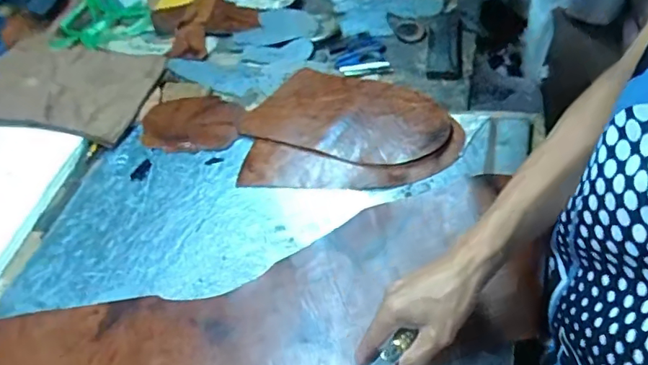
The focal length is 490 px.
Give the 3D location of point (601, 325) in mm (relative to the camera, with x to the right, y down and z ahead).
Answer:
(195, 101, 315)

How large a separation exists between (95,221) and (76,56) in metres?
0.36

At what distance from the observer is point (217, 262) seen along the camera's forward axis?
2.109 ft

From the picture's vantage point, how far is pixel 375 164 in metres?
0.67

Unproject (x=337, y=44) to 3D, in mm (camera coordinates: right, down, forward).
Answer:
(30, -239, 877)

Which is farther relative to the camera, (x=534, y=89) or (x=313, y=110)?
(x=534, y=89)

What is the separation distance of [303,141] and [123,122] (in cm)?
28.1

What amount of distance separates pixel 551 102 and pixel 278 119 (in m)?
1.61

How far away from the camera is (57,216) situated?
765mm

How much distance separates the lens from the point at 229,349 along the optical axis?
22.12 inches

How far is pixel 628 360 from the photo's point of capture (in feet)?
0.91

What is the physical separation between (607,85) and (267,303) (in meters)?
0.43

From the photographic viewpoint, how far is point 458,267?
1.381ft

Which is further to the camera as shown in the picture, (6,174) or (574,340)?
(6,174)

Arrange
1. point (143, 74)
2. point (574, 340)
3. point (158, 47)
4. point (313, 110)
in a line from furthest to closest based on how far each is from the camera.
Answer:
point (158, 47) > point (143, 74) > point (313, 110) > point (574, 340)

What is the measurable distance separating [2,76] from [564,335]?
0.92 m

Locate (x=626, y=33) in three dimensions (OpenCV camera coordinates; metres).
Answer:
(1.257, -0.622, 1.892)

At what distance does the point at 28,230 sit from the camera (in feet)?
2.48

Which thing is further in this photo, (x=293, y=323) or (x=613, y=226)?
(x=293, y=323)

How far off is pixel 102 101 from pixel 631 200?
2.602 ft

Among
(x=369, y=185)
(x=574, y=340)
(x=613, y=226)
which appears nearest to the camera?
(x=613, y=226)

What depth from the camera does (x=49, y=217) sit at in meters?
0.77

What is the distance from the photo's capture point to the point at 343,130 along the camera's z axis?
716 millimetres
